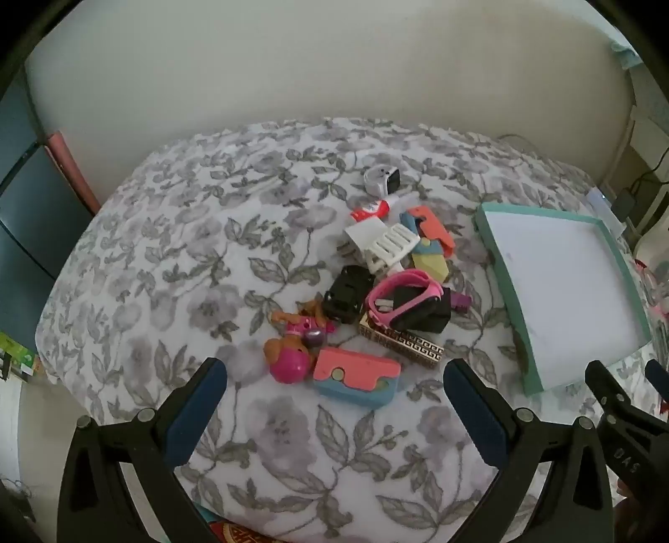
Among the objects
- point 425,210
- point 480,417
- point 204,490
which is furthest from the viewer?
point 425,210

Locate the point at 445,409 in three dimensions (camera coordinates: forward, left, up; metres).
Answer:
(0.193, -0.099, -0.108)

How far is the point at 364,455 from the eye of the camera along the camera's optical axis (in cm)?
18.1

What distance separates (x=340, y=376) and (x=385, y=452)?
0.258 feet

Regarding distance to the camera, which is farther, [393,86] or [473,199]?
[393,86]

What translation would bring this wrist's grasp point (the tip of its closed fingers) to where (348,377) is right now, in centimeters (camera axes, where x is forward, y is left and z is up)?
(6.9, -1.3, -3.9)

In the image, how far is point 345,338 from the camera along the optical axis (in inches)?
9.42

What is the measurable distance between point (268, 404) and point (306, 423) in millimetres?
39

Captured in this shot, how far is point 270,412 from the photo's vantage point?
20.8 centimetres

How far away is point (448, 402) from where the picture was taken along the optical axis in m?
0.196

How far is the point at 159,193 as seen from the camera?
429 millimetres

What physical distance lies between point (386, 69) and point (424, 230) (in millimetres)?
417

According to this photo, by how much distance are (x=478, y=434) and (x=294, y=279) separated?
0.236 meters

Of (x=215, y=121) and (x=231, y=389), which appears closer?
(x=231, y=389)

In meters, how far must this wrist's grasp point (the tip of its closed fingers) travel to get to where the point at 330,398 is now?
0.102

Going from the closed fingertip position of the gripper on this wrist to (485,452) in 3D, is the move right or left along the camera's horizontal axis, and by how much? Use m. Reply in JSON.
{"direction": "right", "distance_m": 0.053}

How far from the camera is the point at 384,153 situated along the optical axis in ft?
1.286

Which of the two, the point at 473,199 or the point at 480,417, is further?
the point at 473,199

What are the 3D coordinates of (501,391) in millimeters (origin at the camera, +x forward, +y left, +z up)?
(191, -160, -99)

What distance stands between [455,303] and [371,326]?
0.090m

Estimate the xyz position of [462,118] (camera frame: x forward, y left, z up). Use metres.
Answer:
(0.434, -0.293, 0.382)

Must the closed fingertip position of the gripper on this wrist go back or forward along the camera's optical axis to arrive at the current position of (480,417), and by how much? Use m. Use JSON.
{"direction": "back", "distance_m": 0.058}

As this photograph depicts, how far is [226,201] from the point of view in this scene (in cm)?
37.0

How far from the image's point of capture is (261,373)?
8.96 inches

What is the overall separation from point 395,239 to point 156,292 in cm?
31.0

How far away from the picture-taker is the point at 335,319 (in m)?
0.223

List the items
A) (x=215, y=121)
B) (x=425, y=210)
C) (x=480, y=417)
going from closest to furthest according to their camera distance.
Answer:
(x=480, y=417) < (x=425, y=210) < (x=215, y=121)
